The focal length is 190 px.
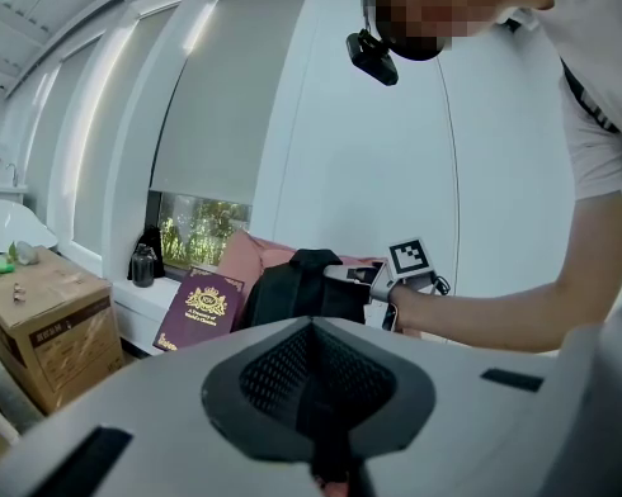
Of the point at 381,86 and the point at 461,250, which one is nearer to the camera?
the point at 381,86

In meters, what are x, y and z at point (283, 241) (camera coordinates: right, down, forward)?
(-0.107, -0.026, 0.747)

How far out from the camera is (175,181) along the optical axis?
3.068 feet

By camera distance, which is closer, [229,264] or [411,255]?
[411,255]

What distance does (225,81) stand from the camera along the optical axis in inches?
32.11

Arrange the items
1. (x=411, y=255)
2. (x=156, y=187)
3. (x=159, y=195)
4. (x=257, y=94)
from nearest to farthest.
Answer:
1. (x=411, y=255)
2. (x=257, y=94)
3. (x=156, y=187)
4. (x=159, y=195)

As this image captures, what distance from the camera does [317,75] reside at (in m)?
0.62

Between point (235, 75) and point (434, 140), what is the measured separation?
3.761 ft

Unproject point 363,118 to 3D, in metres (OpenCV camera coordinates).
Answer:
(0.218, -0.522, 0.652)

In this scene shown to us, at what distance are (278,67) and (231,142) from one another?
529 millimetres

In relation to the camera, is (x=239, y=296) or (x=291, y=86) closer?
(x=239, y=296)

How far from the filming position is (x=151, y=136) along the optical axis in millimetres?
822

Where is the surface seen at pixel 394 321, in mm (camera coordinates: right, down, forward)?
(127, 115, 280)

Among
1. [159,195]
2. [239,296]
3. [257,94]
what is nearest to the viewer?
[239,296]

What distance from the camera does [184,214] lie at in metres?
1.10

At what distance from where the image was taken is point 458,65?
571mm

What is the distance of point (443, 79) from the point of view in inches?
23.39

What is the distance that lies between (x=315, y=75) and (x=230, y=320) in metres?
0.96

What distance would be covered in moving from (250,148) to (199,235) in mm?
637

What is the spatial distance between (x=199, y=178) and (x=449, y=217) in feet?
4.15

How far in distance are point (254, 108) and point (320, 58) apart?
0.44 metres

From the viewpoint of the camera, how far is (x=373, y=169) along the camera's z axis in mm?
688

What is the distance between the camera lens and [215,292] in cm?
47.5
